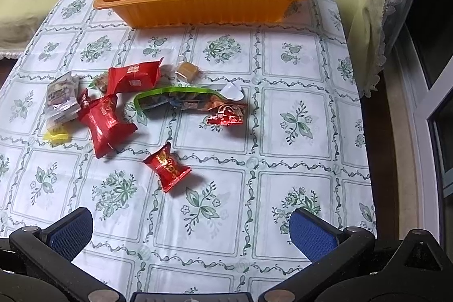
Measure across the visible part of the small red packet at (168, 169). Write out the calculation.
Physical size ≈ 3.6 cm
Endpoints: (155, 152), (178, 181)
Size in the image = √((178 − 155)² + (181 − 152)²) = 37 px
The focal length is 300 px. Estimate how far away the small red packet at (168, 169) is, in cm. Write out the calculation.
Distance from the camera = focal length × physical size / size in the image = 300 × 3.6 / 37 = 29.2 cm
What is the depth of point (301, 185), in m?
0.27
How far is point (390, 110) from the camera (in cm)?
110.5
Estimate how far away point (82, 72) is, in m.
0.38
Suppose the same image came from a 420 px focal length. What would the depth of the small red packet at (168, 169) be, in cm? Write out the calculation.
Distance from the camera = focal length × physical size / size in the image = 420 × 3.6 / 37 = 40.9 cm
